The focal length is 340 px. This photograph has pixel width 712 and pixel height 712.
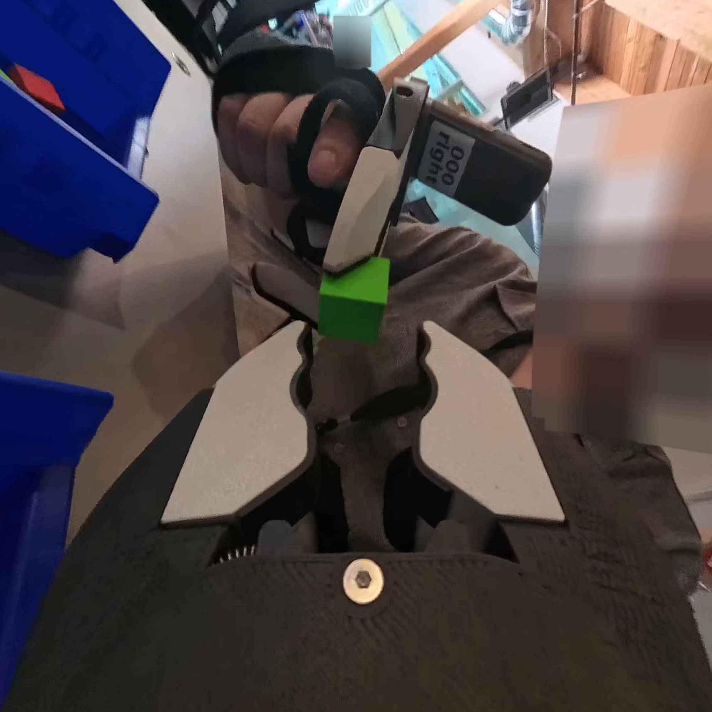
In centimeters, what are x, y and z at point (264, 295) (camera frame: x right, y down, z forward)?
(-14.4, -9.8, 53.4)

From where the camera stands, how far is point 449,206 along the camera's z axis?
3998 millimetres

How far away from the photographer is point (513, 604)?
4.7 cm

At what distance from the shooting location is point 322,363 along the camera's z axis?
1.365 ft

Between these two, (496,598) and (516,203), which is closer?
(496,598)

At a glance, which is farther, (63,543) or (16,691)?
(63,543)

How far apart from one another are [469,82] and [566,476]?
5.810m

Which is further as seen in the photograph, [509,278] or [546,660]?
[509,278]

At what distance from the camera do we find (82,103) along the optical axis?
32.2 centimetres

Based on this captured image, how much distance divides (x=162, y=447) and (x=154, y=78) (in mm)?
407

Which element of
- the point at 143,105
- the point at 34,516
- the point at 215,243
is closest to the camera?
the point at 34,516

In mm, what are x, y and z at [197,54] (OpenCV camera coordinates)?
(-741, -1425, 1574)

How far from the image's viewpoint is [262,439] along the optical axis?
0.078 m

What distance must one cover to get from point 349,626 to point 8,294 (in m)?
0.285

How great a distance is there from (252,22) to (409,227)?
1.818 metres

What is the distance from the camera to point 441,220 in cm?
392.9

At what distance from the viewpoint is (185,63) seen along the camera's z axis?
2.015 ft

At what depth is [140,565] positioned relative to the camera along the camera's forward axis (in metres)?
0.057

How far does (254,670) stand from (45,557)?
6.06 inches

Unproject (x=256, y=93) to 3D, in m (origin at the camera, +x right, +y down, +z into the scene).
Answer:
(-0.052, -0.140, 0.177)

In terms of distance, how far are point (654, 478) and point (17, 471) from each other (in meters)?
0.444

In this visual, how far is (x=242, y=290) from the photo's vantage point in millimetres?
1780

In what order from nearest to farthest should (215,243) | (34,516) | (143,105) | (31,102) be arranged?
(34,516) < (31,102) < (143,105) < (215,243)
